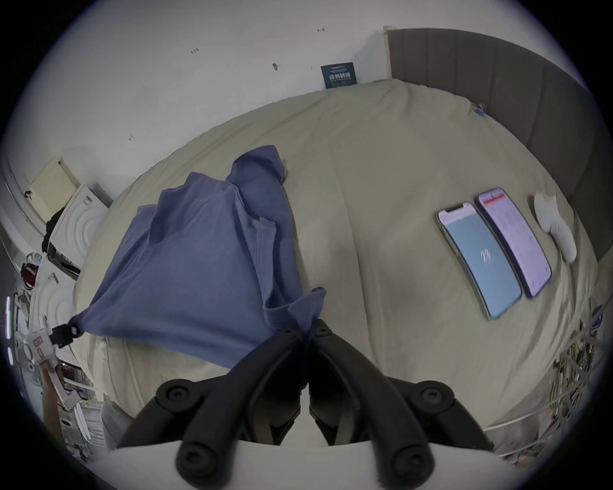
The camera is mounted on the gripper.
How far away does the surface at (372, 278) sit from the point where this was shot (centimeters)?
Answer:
17 cm
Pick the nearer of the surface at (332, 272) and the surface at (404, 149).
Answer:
the surface at (332, 272)
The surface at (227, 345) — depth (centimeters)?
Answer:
17 cm
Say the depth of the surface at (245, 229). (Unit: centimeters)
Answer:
23 cm
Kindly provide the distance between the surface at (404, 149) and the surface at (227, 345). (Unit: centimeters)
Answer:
39 cm
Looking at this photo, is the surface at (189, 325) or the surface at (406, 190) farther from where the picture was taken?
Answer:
the surface at (406, 190)
